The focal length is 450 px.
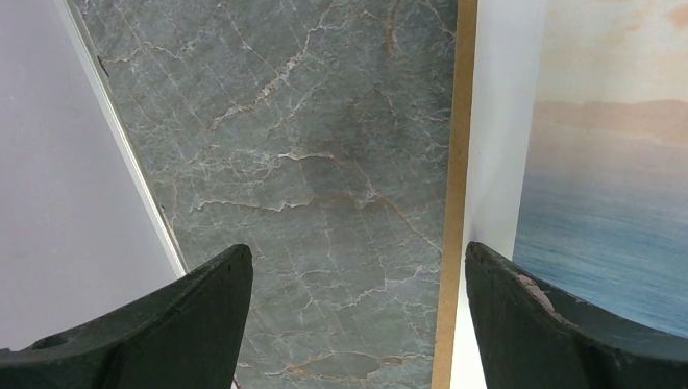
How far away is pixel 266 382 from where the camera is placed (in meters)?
0.259

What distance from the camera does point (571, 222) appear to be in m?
0.128

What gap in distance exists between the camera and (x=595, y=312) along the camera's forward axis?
3.42 inches

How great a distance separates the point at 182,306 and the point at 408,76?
9.0 centimetres

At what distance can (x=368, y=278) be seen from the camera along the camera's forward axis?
0.182 metres

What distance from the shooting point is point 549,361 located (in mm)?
82

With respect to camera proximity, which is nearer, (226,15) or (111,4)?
(226,15)

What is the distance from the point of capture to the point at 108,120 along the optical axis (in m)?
0.251

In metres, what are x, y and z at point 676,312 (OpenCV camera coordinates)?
(0.095, 0.034, 0.123)

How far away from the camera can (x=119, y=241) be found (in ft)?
0.992

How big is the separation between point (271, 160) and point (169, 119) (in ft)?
0.179

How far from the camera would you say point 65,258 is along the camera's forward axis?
0.279 meters

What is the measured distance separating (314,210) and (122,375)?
0.377 feet

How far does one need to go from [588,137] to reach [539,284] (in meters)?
0.043

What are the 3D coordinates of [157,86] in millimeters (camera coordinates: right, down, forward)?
(-78, -46, 193)

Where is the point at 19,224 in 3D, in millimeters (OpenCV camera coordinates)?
(-181, 17, 257)

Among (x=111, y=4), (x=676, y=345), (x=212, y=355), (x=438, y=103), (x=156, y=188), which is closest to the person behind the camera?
(x=676, y=345)

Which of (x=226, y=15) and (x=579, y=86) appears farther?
(x=226, y=15)

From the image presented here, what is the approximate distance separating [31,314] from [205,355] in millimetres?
221

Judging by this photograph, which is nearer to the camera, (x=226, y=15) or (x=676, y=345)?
(x=676, y=345)

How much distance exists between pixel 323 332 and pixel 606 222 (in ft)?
0.441

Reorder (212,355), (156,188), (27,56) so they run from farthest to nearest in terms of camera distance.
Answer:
(27,56)
(156,188)
(212,355)

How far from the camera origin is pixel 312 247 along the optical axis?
7.48 inches
